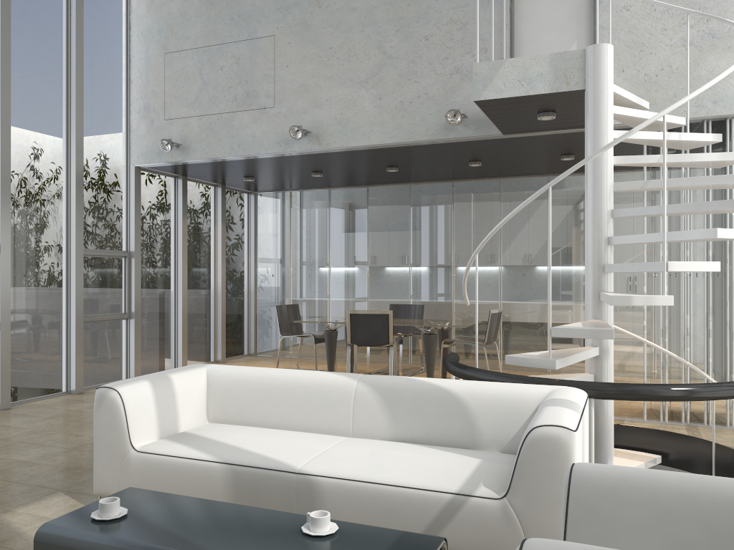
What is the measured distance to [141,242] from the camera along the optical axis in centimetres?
818

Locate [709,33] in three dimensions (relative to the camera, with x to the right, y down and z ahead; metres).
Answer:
(2.97, -2.10, 5.51)

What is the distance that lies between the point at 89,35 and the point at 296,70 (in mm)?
2522

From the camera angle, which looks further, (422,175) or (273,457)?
(422,175)

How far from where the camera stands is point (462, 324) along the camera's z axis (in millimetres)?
7607

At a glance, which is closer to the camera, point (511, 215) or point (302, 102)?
point (511, 215)

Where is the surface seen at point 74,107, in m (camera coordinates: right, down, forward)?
(-3.26, -1.87, 7.07)

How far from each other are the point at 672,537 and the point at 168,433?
2809mm

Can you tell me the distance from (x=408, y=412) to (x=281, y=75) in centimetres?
479

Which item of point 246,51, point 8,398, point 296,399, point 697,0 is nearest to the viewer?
point 296,399

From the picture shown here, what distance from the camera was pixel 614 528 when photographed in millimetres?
1918

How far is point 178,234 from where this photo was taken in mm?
8771

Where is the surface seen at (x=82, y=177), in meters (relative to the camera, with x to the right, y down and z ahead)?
(-3.20, -1.10, 7.15)

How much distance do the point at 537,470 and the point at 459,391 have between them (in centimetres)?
93

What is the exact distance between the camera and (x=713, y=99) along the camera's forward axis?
216 inches

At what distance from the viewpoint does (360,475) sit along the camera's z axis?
2.99m

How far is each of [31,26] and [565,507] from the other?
23.2ft

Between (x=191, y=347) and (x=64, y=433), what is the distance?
3822 millimetres

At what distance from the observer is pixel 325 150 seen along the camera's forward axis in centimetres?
691

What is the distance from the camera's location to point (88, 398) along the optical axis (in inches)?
268

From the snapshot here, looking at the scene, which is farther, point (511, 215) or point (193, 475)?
point (511, 215)

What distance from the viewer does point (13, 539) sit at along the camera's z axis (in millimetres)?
3166

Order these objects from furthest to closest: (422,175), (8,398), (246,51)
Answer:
(422,175) → (246,51) → (8,398)
